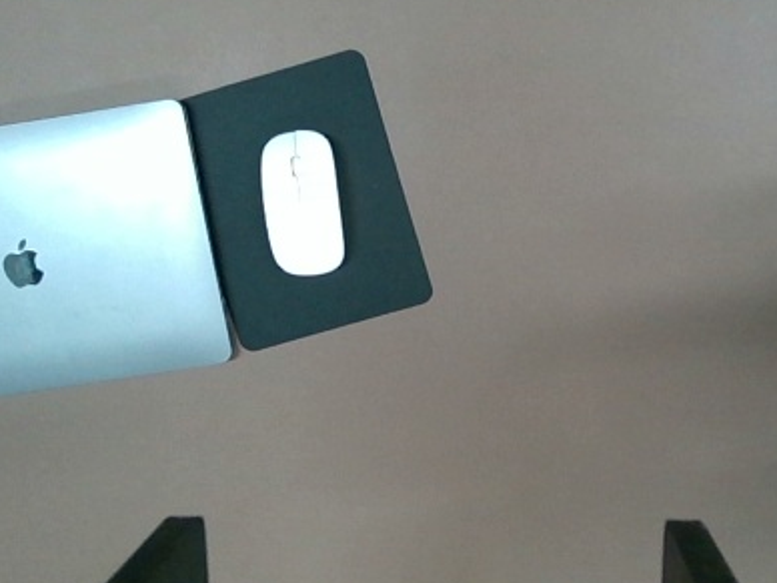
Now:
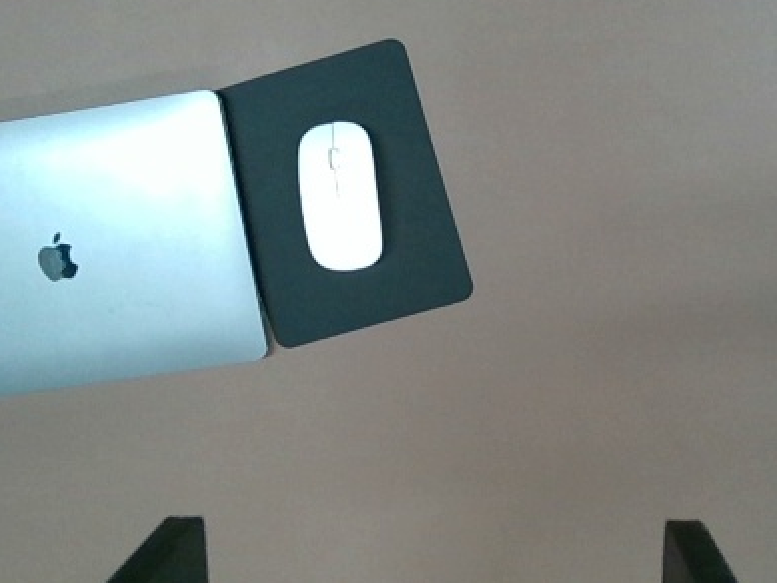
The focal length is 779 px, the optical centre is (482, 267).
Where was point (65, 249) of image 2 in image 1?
[30, 255]
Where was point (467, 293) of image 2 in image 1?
[427, 297]
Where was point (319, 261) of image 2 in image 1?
[282, 266]
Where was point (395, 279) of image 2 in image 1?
[357, 283]
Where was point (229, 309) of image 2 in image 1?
[193, 313]
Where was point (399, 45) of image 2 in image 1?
[359, 55]
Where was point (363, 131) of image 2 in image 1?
[324, 139]
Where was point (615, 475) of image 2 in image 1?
[573, 473]
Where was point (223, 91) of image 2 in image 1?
[187, 100]
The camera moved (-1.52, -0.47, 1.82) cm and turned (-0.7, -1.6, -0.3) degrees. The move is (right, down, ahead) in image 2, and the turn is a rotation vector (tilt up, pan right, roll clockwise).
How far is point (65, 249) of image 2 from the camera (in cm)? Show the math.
Match in image 1: (30, 255)
Lens distortion: small
With the camera's turn undone = (30, 255) rotated by (0.7, 1.6, 0.3) degrees = (59, 243)
Disparity in x = 59 - 65 = -6 px, too small to triangulate
Depth ≈ 59.8 cm
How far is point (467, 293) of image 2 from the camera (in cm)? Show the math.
Match in image 1: (427, 297)
Lens distortion: small
With the camera's turn undone = (427, 297) rotated by (0.7, 1.6, 0.3) degrees = (449, 287)
Disparity in x = 449 - 467 = -18 px
Pixels from centre = 449 - 482 = -33 px
Depth = (focal length × move right - pixels from centre × move ahead) / disparity = (779 × (-1.52) - (-33) × 1.82) / (-18) = (-1184.08 - (-60.06)) / (-18) = -1124.02 / (-18) = 62.4 cm
